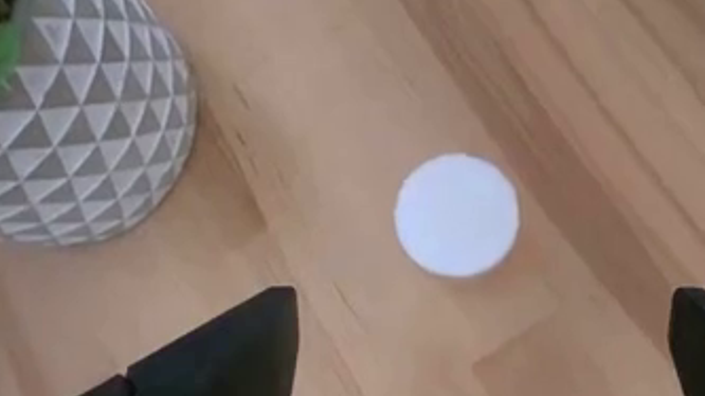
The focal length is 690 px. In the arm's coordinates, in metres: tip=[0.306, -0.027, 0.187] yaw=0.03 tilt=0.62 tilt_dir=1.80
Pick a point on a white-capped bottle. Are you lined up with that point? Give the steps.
White-capped bottle: at (458, 217)
Going straight down, the gripper lands at: (515, 349)
Error right in the image ≈ -0.018 m
Error up in the image ≈ 0.045 m
Image right, in the arm's axes = (cos(yaw), sin(yaw)) = (cos(0.03), sin(0.03)) = (1.000, 0.030)
Image up, in the arm's axes = (-sin(yaw), cos(yaw)) = (-0.030, 1.000)
Move = error right × image right + error up × image up = -0.018 × (1.000, 0.030) + 0.045 × (-0.030, 1.000) = (-0.019, 0.044) m
Goal = tip + move = (0.306, -0.027) + (-0.019, 0.044) = (0.287, 0.017) m
Distance to move = √((-0.019)² + 0.044²) = 0.048 m
Lined up (within 0.02 m)? 0.048 ≥ 0.02, so no
